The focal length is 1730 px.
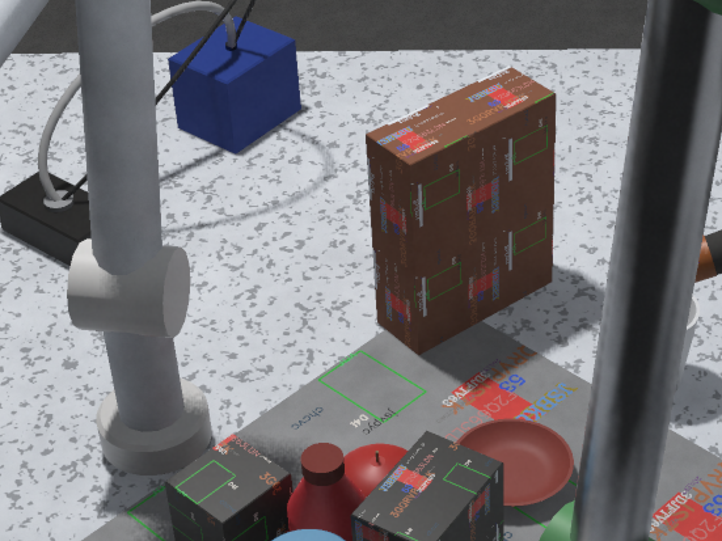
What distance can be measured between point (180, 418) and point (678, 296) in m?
0.576

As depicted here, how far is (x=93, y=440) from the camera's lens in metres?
1.465

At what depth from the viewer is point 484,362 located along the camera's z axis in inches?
59.56

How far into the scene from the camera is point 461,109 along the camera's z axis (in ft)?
4.771

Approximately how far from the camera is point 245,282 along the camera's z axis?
1622 millimetres

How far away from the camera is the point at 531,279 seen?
1571 millimetres

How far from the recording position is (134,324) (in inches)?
52.42

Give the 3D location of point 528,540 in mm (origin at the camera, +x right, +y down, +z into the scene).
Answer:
(131, 210, 1348)

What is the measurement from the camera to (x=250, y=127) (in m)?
1.788

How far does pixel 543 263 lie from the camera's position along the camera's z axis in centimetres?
157.1

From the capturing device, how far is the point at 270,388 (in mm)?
1504

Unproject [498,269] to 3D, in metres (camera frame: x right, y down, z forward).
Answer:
(0.121, -0.001, 1.534)

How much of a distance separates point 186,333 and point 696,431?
1.513 ft

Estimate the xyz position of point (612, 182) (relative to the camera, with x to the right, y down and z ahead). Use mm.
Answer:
(247, -86, 1713)
